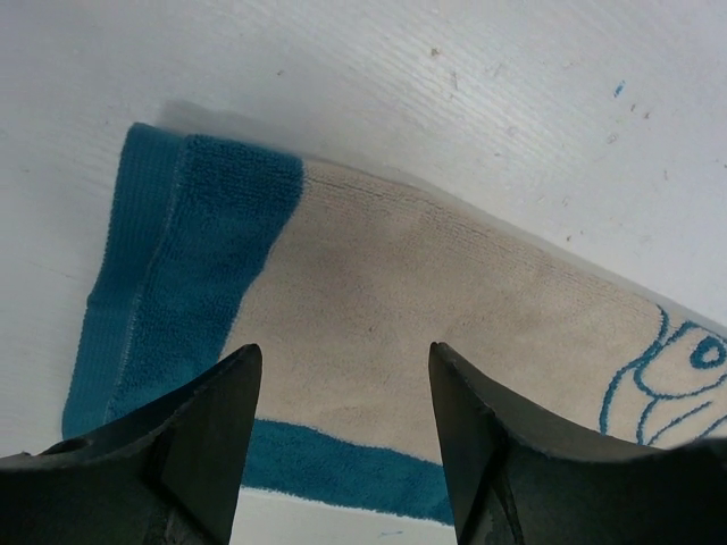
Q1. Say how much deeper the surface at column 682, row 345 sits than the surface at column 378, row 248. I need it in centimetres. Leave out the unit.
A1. 4.9

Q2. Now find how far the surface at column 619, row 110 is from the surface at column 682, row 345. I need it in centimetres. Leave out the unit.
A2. 13.7

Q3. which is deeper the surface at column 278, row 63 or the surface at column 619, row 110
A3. surface at column 619, row 110

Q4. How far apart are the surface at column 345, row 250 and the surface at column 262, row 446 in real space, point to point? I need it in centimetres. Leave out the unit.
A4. 11.1

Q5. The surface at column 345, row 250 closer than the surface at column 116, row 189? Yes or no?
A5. no

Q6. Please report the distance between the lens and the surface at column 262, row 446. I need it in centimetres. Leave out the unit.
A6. 22.1

